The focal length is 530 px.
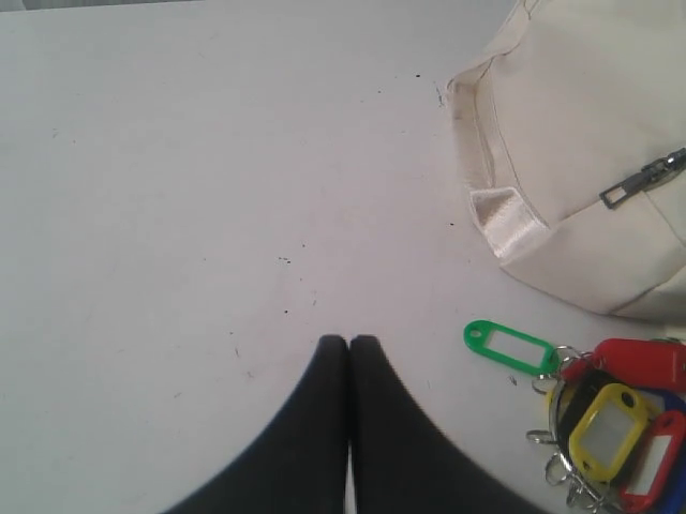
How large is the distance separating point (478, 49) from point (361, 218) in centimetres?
28.0

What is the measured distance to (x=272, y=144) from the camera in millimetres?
423

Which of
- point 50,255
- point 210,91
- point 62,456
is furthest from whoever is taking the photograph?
point 210,91

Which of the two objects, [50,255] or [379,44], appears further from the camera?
[379,44]

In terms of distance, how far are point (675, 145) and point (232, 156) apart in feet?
0.957

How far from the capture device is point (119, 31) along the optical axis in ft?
1.990

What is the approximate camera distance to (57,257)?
335 mm

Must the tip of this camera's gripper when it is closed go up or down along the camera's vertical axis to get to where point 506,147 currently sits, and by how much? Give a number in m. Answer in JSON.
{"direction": "up", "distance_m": 0.086}

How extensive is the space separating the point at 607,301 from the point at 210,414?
203mm

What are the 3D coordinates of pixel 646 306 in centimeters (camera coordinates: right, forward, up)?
(14.6, 25.5, -3.5)

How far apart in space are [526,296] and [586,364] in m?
0.056

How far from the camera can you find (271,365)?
0.270 metres

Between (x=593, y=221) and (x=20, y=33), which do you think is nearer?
(x=593, y=221)

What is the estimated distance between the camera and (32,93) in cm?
50.2

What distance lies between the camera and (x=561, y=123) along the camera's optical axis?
0.306 m

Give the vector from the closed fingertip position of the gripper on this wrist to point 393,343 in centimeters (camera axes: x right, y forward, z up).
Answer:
(2.6, 15.9, -2.6)

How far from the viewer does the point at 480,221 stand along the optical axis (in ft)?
1.057

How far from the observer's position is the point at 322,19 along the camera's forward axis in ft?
1.985

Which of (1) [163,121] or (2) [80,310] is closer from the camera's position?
(2) [80,310]

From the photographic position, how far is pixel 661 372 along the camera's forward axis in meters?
0.250

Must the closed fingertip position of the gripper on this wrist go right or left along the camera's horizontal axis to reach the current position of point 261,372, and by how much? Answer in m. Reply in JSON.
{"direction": "left", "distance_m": 0.042}

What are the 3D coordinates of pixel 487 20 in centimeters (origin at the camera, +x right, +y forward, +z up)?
(16.0, 58.3, 23.3)

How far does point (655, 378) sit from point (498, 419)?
0.077 metres

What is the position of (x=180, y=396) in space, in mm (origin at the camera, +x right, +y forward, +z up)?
(-78, 259, -80)

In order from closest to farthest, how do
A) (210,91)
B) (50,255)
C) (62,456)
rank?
(62,456)
(50,255)
(210,91)

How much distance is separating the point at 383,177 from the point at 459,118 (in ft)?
0.222

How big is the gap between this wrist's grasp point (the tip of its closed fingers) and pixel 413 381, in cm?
15.2
